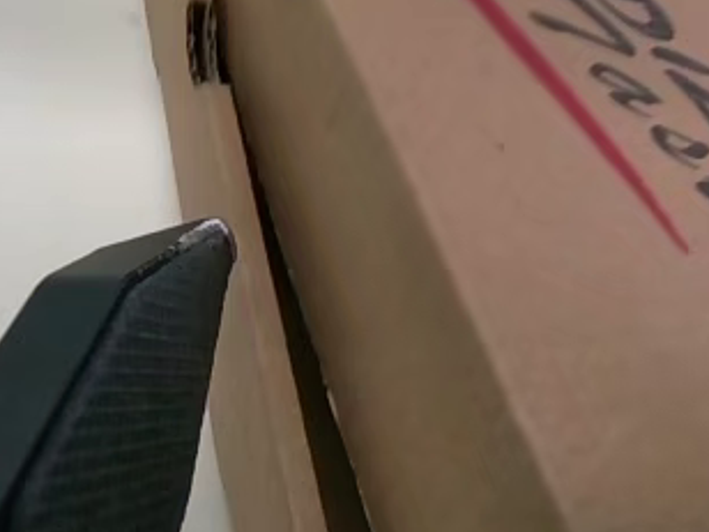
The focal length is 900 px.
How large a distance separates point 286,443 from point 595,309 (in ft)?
0.141

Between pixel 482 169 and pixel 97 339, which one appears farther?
pixel 482 169

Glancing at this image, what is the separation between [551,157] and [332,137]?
30 mm

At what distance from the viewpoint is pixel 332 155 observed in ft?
0.403

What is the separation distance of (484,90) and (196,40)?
56 mm

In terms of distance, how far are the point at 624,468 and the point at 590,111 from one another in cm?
6.0

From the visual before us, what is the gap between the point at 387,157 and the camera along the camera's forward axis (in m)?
0.112

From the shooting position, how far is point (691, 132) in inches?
5.57

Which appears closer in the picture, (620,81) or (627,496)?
(627,496)

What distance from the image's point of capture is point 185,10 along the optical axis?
159mm

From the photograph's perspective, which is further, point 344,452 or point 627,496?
point 344,452

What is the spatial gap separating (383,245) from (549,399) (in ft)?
0.095

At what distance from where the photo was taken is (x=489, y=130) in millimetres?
121

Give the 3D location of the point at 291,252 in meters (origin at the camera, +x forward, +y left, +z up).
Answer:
(0.134, 0.009, 0.002)

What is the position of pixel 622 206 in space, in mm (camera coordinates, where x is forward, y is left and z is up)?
(122, -37, 8)

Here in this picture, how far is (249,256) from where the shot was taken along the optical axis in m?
0.134

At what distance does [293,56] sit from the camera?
132mm

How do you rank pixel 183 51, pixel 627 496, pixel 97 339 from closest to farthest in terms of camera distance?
pixel 97 339 < pixel 627 496 < pixel 183 51

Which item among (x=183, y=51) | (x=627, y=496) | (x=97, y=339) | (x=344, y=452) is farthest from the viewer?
(x=183, y=51)

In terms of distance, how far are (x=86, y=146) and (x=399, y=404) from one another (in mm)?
104

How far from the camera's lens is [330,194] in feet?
0.404

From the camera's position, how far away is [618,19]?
0.506 ft

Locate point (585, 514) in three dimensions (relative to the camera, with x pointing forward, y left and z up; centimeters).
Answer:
(9.0, -2.3, -2.4)
